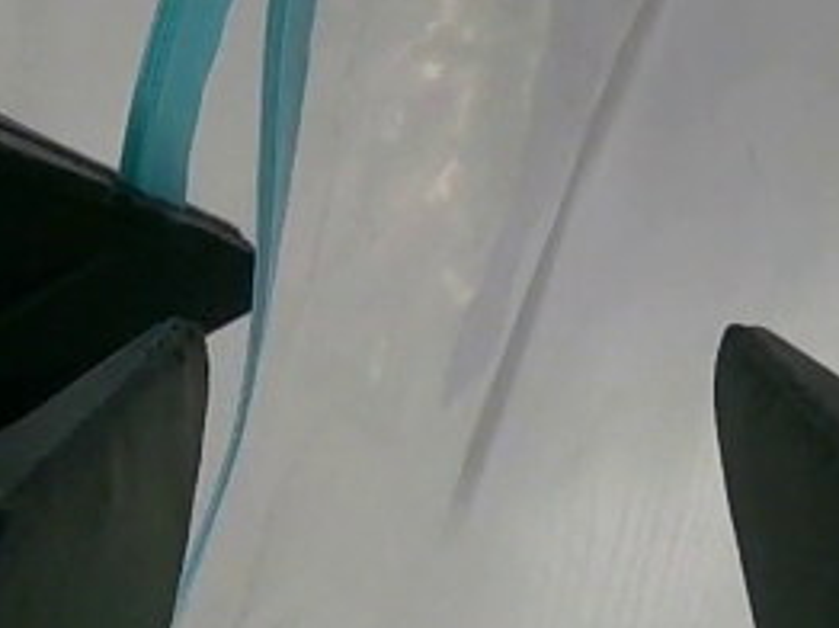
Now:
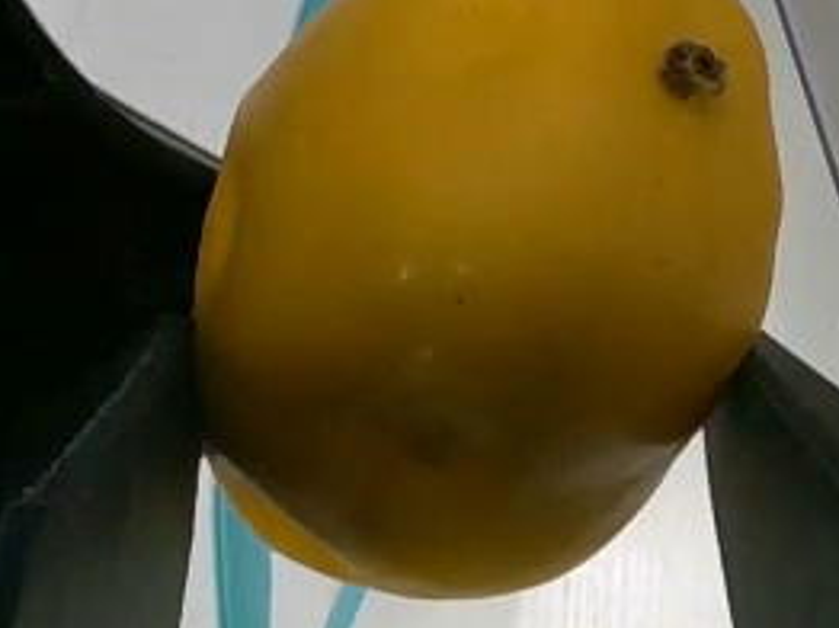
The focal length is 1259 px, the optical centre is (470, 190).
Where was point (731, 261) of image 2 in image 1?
moved
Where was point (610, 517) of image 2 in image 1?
moved
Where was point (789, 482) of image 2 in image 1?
on the gripper
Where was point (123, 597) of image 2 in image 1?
on the gripper
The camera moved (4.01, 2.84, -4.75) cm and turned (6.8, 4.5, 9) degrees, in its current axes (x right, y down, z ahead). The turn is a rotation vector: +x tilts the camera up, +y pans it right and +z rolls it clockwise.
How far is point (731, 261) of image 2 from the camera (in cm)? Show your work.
In image 1: it moved, so can't triangulate
Depth ~ 11.6 cm
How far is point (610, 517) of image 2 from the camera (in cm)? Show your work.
In image 1: it moved, so can't triangulate
Depth ~ 13.1 cm
